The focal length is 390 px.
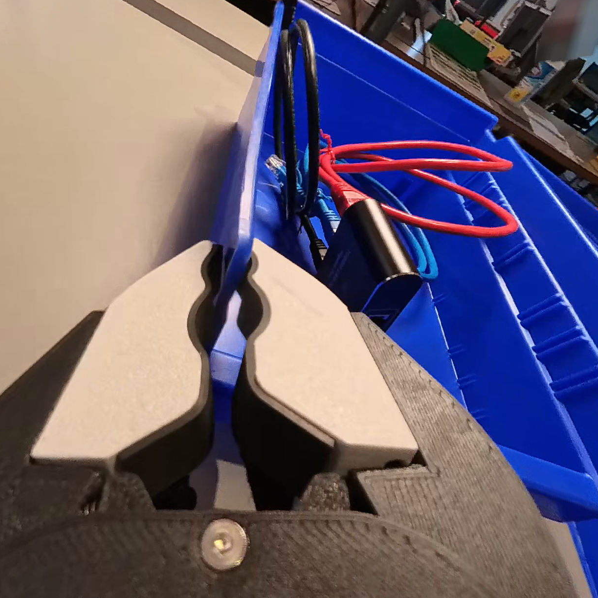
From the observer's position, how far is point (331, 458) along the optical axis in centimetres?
6.8

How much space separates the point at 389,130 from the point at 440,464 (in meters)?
0.35

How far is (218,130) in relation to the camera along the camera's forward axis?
12.46 inches

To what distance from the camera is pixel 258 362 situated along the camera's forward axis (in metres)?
0.08

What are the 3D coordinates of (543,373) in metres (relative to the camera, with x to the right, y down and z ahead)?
(0.128, 0.039, 0.243)

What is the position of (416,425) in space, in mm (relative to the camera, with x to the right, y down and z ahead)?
(19, 22, 75)

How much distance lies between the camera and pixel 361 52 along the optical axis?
317mm

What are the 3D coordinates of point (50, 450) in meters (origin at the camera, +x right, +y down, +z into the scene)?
(-0.041, 0.025, 0.060)

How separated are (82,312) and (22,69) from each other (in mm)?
195

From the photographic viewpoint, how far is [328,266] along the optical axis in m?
0.23

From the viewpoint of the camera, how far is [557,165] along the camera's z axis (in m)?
1.98

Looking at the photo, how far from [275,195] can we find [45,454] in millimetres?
260

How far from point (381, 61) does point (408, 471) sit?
13.49 inches

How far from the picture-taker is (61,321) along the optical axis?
162 millimetres

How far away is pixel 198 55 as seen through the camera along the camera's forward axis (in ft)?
1.24

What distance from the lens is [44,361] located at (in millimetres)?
75
